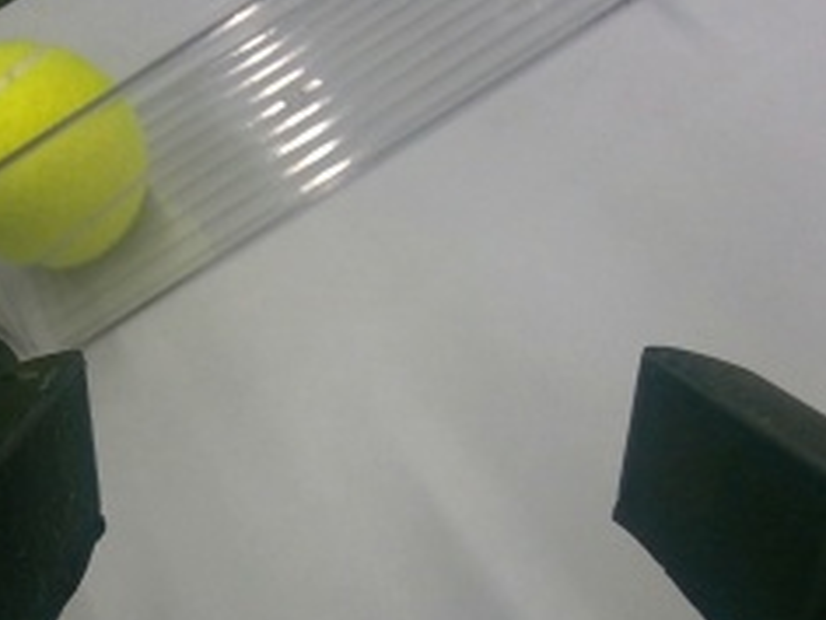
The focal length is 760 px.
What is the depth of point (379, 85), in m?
0.270
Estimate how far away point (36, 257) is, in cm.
24.2
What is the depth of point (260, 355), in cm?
23.5
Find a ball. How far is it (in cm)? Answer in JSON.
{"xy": [36, 162], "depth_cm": 20.7}
